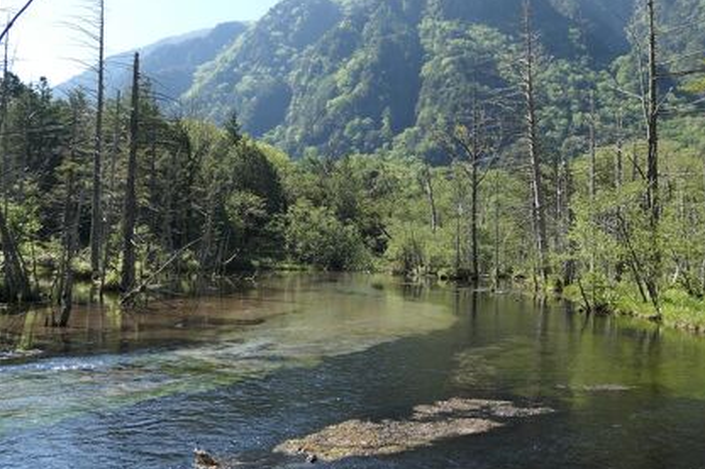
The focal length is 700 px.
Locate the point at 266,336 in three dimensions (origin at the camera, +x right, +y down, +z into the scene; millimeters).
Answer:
(-2946, 3479, 24385)

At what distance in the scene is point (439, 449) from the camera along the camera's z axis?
11332 mm

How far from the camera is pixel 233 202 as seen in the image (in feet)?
228

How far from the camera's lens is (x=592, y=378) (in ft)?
57.5

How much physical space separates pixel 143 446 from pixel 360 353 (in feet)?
33.7

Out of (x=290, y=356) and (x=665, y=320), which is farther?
(x=665, y=320)

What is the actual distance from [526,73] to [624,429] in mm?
36080

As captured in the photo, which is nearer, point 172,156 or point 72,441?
point 72,441

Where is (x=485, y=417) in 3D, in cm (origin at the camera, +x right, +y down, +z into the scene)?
(253, 346, 1348)

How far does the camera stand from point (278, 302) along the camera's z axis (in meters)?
37.9

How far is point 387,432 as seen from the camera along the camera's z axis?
1212 centimetres

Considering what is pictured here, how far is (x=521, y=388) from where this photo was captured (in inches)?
642

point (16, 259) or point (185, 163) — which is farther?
point (185, 163)

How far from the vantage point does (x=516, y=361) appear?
1993 centimetres

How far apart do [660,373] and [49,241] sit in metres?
45.8

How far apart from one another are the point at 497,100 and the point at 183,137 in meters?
31.0

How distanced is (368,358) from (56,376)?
8120mm

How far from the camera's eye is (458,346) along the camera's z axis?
2280 centimetres

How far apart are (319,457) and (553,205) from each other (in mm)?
59810

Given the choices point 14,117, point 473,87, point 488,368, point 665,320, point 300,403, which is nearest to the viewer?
point 300,403

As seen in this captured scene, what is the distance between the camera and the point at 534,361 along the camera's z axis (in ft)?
65.4

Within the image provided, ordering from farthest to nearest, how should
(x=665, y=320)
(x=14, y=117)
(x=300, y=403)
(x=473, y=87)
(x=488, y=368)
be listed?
(x=14, y=117) → (x=473, y=87) → (x=665, y=320) → (x=488, y=368) → (x=300, y=403)

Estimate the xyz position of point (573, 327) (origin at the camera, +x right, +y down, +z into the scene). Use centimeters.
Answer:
(877, 367, 2793)
